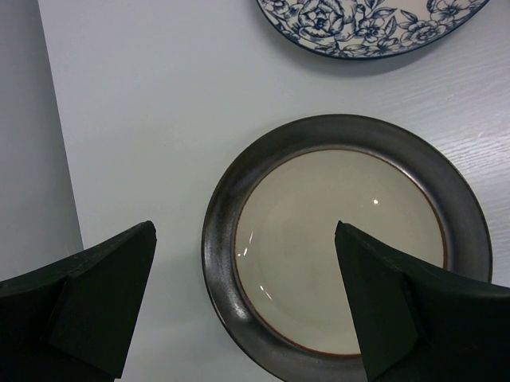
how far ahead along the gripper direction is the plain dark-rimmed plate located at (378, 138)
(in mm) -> 105 mm
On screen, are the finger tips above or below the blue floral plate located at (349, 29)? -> below
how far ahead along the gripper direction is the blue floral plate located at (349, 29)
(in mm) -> 201 mm
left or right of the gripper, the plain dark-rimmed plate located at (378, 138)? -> right
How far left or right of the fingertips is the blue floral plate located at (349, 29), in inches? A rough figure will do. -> right 3 in
